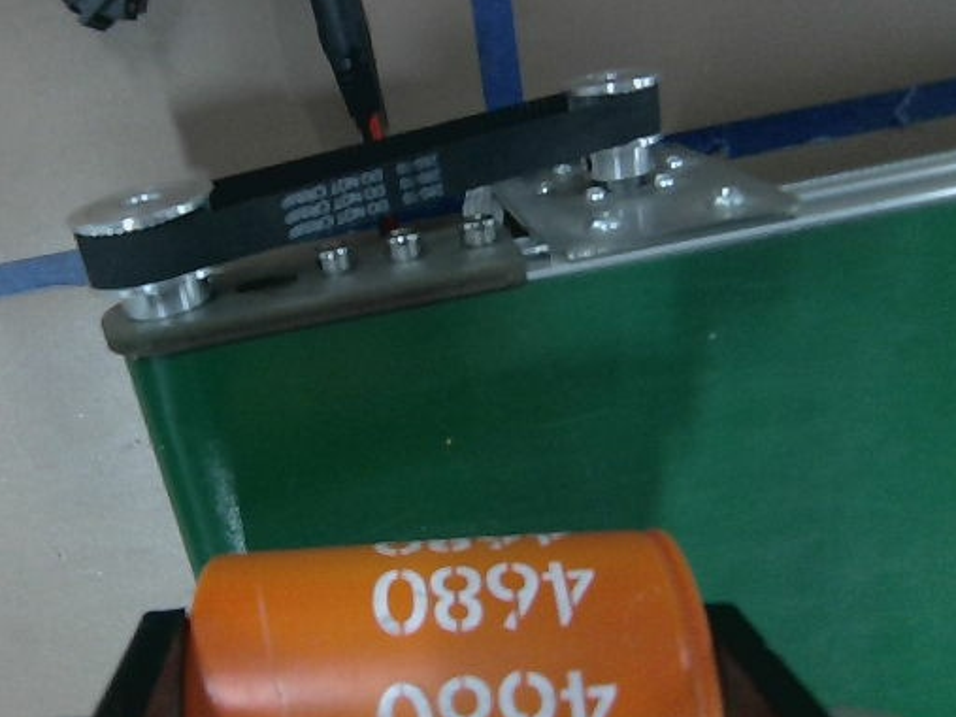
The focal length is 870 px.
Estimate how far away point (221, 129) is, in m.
0.220
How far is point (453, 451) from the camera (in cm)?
17.9
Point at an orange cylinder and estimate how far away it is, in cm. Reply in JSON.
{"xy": [525, 650], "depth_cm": 12.6}
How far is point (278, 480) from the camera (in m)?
0.178
